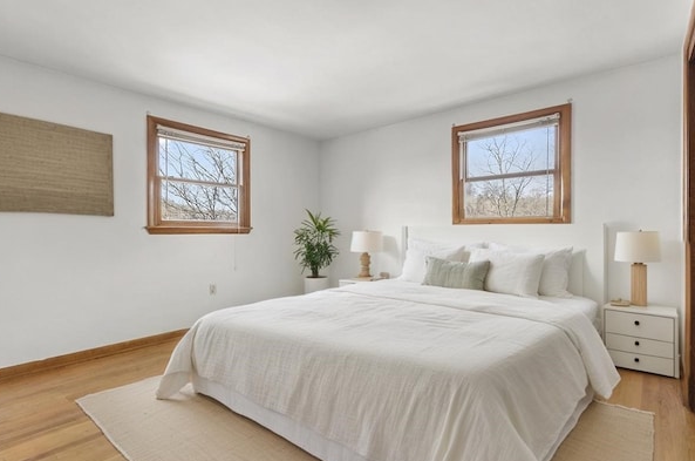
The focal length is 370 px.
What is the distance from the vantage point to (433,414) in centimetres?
138

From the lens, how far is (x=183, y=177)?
4.07 meters

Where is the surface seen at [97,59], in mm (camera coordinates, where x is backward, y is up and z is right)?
(-2954, 1340, -1952)

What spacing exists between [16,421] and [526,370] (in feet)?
9.32

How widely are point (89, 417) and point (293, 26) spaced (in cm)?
275

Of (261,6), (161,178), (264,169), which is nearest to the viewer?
(261,6)

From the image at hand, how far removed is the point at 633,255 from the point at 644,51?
1.57m

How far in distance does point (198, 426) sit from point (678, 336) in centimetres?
326

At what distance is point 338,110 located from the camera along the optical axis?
13.8 feet

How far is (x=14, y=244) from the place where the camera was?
2.97 m

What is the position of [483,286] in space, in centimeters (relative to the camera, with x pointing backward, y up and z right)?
(-311, -48, 116)

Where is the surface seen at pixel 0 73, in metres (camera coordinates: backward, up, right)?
(-2.91, 1.20, -2.66)

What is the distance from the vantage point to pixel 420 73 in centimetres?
319

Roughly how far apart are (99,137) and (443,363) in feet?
11.6

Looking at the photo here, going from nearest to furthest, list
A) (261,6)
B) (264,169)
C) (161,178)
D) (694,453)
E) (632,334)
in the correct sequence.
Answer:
(694,453) < (261,6) < (632,334) < (161,178) < (264,169)

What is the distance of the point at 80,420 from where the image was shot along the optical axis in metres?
2.23

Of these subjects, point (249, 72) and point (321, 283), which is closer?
point (249, 72)

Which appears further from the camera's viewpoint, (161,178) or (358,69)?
(161,178)

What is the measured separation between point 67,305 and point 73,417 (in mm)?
1289

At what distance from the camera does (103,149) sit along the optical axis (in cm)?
343

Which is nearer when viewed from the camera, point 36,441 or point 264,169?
point 36,441

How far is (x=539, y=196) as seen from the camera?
3.56 metres

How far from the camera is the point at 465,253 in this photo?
361 cm
